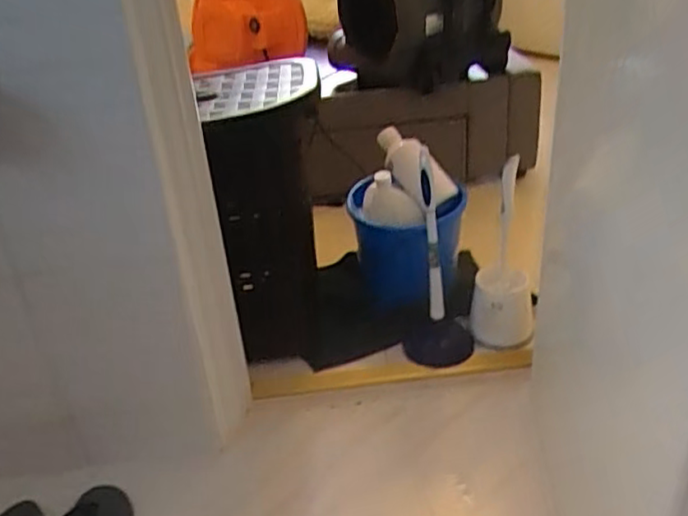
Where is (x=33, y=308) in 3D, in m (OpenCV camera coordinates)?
(-0.514, 0.084, 1.082)

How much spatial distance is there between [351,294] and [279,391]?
310 mm

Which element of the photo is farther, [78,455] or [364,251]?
[364,251]

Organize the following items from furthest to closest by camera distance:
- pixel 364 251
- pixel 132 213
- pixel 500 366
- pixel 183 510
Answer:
pixel 364 251 > pixel 500 366 > pixel 183 510 > pixel 132 213

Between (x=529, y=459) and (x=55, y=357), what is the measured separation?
2.731 ft

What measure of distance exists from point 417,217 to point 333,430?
0.48 m

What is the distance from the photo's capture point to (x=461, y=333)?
134.4cm

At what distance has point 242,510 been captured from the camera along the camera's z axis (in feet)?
3.64

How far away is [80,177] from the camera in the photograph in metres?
0.97

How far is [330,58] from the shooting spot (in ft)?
5.85

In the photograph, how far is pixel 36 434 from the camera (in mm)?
1160

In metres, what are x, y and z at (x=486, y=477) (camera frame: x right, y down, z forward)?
(0.243, 0.375, 1.115)

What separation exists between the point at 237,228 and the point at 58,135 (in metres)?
0.55

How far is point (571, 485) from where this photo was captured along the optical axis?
104.7 centimetres

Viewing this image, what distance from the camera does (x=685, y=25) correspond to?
3.697 feet

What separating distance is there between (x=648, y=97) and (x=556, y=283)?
1.290 ft

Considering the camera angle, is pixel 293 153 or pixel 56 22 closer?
pixel 56 22

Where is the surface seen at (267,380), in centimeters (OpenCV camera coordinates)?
(-15.2, 24.5, 130.4)

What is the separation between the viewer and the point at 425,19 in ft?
4.86

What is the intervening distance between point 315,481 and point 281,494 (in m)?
0.06

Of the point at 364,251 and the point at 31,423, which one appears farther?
the point at 364,251

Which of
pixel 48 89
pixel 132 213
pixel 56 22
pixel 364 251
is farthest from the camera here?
pixel 364 251

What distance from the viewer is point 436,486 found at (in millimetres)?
1118
